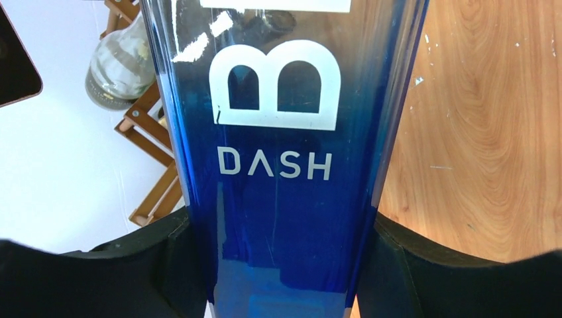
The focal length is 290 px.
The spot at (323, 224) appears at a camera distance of 9 centimeters.
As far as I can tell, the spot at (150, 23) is 6 centimeters from the camera.
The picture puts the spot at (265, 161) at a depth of 8 centimeters.
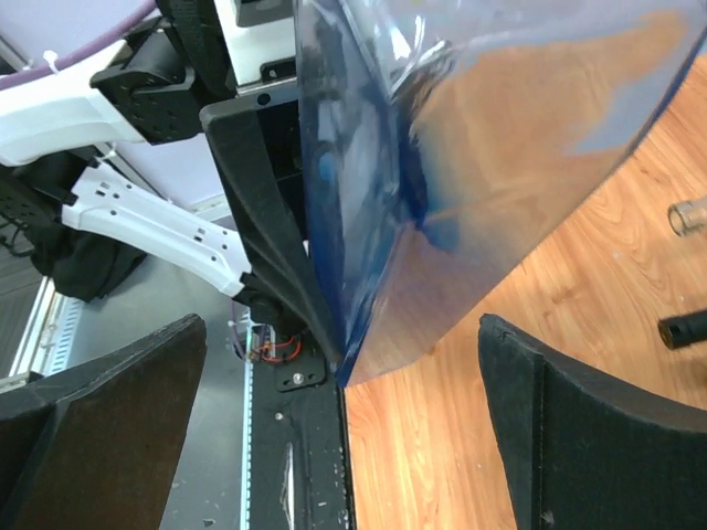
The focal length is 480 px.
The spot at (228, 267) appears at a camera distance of 52 centimeters.
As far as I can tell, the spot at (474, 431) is 51 centimeters from the camera.
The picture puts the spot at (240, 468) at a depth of 58 centimeters.
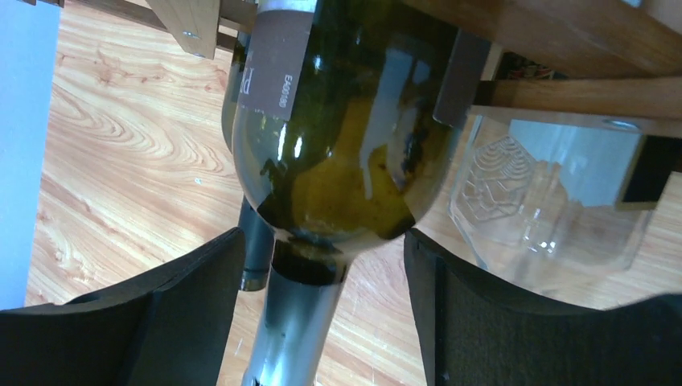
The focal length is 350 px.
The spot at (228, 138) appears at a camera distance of 21 centimeters.
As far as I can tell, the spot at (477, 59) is 9 centimeters from the camera.
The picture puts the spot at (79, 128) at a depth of 44 centimeters.
